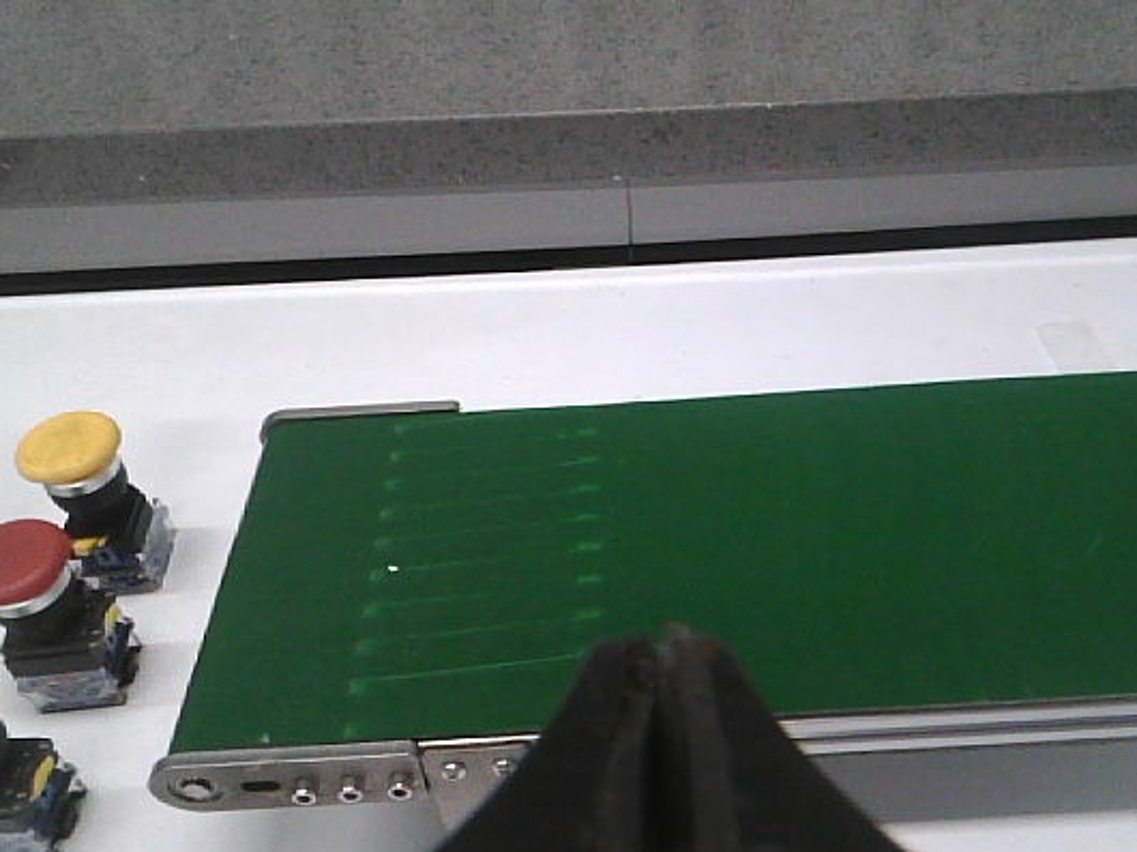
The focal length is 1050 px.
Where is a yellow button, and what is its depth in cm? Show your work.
Position in the image: (67, 449)
Edges: (18, 448), (116, 448)
Size in pixels = 116 - 18 = 98 px
True size ≈ 3.6 cm
Distance from the camera = focal length · true size / size in pixels = 1050 · 3.6 / 98 = 38.6 cm
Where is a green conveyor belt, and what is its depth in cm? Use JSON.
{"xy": [1069, 535], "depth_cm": 36.8}
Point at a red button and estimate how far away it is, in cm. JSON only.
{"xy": [16, 559], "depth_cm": 36.7}
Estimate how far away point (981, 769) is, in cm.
38.2
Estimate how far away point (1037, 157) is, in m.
0.573
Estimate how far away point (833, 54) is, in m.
0.581
